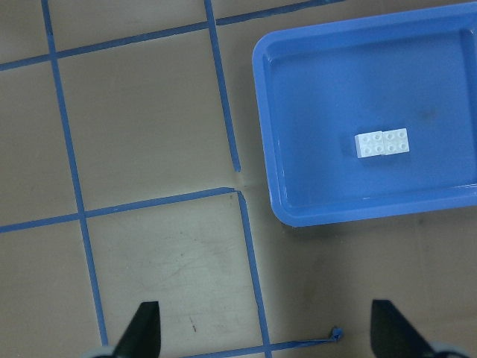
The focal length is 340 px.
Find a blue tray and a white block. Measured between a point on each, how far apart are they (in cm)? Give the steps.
Blue tray: pixel (337, 81), depth ≈ 49.2 cm
White block: pixel (396, 143), depth ≈ 47.0 cm
Gap across the image ≈ 11.8 cm
Depth gap = 49.2 − 47.0 = 2.2 cm
Distance = √(gap across the image² + depth gap²) = √(11.8² + 2.2²) = 12.0 cm
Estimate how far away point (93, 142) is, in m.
0.515
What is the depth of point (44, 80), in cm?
51.7
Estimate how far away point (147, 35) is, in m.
0.507
